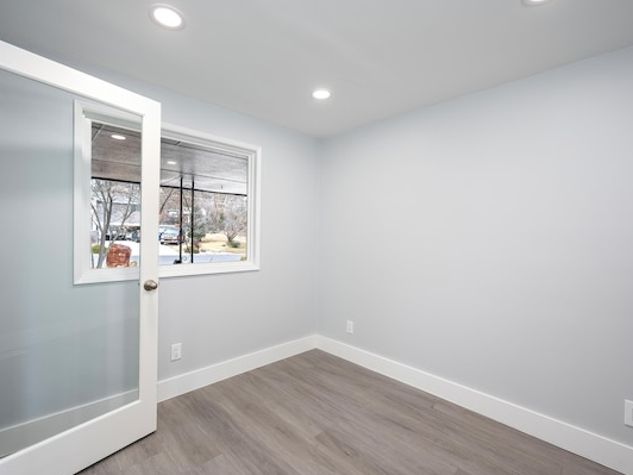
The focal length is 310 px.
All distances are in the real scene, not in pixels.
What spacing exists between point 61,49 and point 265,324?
2.62m

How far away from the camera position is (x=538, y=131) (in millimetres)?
2164

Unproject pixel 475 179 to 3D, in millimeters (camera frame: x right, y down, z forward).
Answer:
(1204, -445, 2442)

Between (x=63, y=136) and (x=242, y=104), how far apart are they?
135 centimetres

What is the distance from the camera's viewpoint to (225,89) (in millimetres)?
2344

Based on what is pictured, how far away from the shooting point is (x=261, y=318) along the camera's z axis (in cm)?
304

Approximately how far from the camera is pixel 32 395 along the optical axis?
1.60 metres

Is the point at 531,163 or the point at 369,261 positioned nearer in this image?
the point at 531,163

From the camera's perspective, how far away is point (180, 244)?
2742 millimetres

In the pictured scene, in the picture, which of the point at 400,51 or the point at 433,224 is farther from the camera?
the point at 433,224

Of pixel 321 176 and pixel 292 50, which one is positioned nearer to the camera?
pixel 292 50

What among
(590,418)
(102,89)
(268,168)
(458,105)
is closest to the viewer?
(102,89)

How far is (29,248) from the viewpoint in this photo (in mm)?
1604

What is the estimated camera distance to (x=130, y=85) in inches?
84.8

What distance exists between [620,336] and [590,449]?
2.32 ft

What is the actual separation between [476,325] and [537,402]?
22.6 inches

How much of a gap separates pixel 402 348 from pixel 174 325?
199 centimetres

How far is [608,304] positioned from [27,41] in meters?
3.76

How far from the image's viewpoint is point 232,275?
281 centimetres

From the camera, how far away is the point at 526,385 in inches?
86.3

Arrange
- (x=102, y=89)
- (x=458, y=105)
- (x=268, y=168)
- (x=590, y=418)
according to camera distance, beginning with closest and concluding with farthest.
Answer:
(x=102, y=89) → (x=590, y=418) → (x=458, y=105) → (x=268, y=168)

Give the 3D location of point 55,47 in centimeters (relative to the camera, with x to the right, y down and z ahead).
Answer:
(-159, -115, 178)

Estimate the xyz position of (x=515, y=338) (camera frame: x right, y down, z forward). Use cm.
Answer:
(138, 71, 225)
